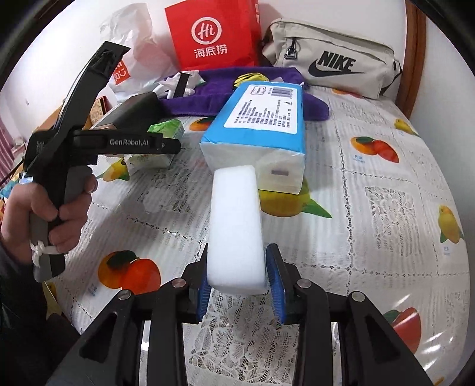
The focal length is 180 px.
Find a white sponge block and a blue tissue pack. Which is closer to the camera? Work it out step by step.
White sponge block: at (236, 262), depth ≈ 9.6 cm
Blue tissue pack: at (258, 129), depth ≈ 14.6 cm
Compare the depths: 9.6 < 14.6
Answer: white sponge block
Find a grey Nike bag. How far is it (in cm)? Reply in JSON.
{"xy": [334, 59], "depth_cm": 28.6}
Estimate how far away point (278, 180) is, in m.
0.16
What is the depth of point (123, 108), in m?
0.24
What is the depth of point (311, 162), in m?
0.20
